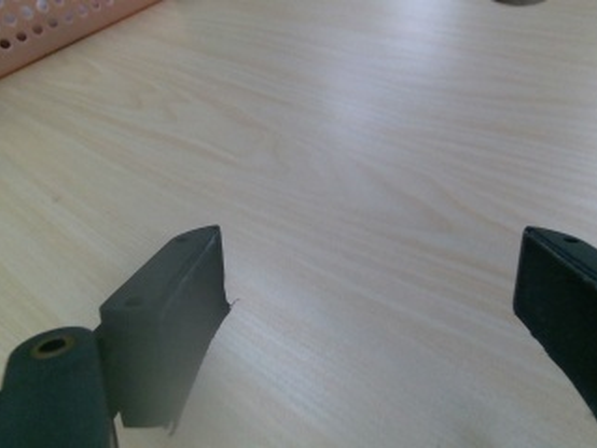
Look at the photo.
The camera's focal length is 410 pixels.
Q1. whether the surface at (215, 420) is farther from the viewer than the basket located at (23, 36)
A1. No

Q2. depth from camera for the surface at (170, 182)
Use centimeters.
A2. 24.4 cm

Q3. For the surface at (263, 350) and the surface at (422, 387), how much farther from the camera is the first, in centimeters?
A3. 2.1 cm

